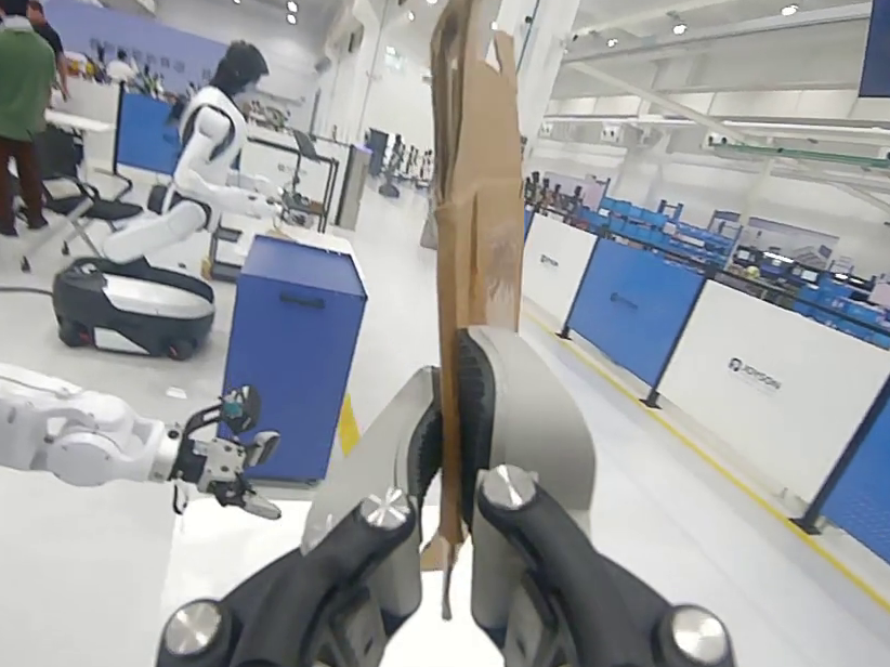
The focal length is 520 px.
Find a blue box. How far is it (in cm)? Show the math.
Position in the image: (302, 299)
Edge pixels: (228, 348), (349, 375)
Apparent size = √((349 − 228)² + (375 − 348)²) = 124 px
Physical size ≈ 40.5 cm
Depth = focal length × physical size / apparent size = 520 × 40.5 / 124 = 169.8 cm
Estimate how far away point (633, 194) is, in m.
6.399
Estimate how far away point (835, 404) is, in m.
2.990
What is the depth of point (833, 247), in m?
4.423
